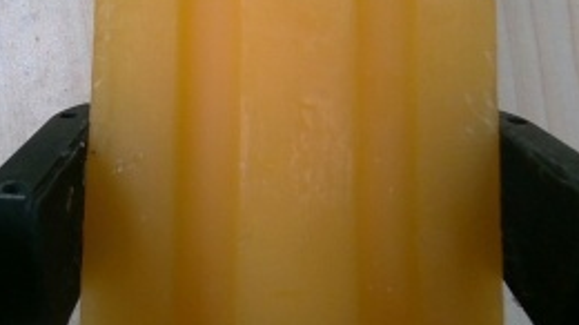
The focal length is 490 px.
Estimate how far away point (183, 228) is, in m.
0.078
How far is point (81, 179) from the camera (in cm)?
8.0
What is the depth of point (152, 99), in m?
0.079
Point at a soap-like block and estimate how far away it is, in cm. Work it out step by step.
Position in the image: (292, 241)
Edge pixels: (92, 121), (495, 121)
Span in pixels = 495 - 92 = 403 px
Physical span ≈ 6.7 cm
Distance = focal length · physical span / span in pixels = 490 · 6.7 / 403 = 8.1 cm
